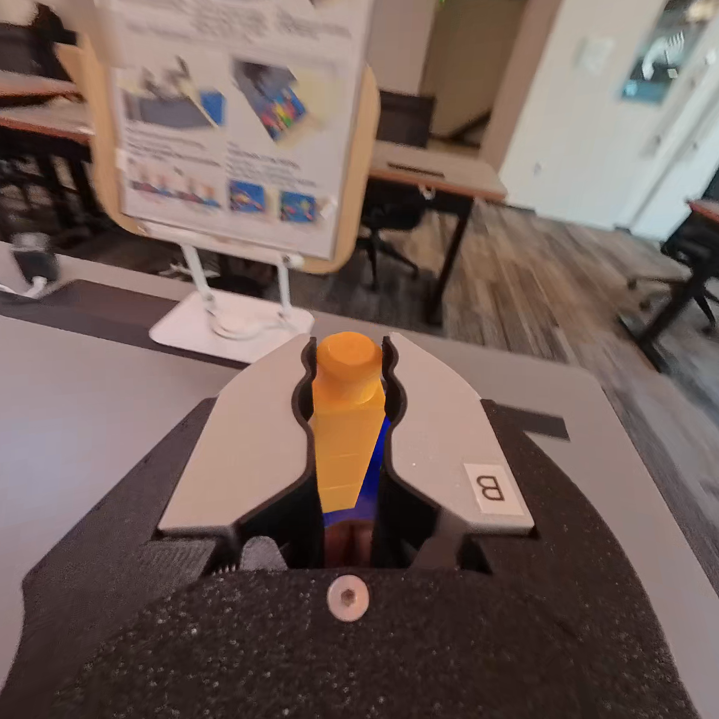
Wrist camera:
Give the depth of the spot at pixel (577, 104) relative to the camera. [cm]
Looks like 352.7 cm.
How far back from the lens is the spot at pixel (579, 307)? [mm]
2440 mm from the camera.
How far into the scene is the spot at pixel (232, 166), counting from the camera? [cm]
40.8 cm from the camera.
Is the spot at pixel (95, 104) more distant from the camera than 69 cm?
no
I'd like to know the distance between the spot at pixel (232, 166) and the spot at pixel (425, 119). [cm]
Straight line: 212.2 cm.
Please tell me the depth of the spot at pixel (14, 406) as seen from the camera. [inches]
Estimated at 15.6 in.
